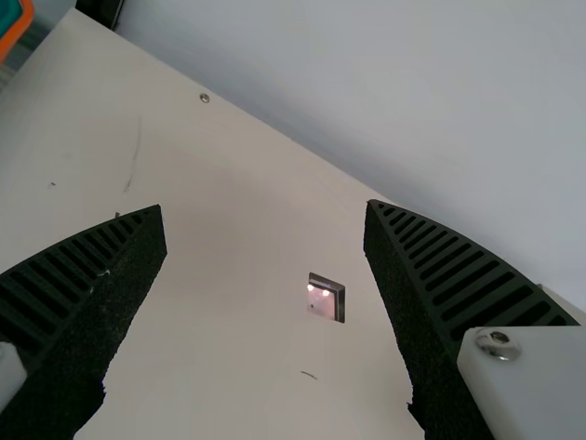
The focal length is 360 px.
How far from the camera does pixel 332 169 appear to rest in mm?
562

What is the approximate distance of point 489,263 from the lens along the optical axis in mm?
91

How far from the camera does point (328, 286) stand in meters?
0.466

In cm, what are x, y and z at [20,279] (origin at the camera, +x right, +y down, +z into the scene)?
(-6.5, 1.4, 8.5)

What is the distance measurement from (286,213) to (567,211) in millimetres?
546

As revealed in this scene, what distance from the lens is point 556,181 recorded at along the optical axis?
0.600m

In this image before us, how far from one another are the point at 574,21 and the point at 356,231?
1.161 feet

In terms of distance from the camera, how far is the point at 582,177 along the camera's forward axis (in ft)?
1.913

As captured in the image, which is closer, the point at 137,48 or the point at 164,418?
the point at 164,418

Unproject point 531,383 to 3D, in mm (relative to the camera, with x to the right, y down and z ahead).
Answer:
(40, 27, 61)

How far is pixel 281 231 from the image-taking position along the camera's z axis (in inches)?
17.78

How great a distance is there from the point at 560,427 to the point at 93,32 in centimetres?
48.3

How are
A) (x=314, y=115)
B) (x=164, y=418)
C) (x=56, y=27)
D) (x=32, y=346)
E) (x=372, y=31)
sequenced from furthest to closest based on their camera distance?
1. (x=314, y=115)
2. (x=372, y=31)
3. (x=56, y=27)
4. (x=164, y=418)
5. (x=32, y=346)

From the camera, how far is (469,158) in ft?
1.916

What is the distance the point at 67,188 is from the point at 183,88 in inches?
7.51

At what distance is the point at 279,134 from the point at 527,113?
350 millimetres

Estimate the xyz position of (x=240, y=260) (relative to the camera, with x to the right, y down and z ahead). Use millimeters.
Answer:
(-58, 45, 399)

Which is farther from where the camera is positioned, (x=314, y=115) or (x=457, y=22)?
(x=314, y=115)

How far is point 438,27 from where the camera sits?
42.0 centimetres

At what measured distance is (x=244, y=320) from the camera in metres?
0.376

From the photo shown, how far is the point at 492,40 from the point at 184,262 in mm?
436

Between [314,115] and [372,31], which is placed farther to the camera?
[314,115]

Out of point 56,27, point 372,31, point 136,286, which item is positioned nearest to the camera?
point 136,286
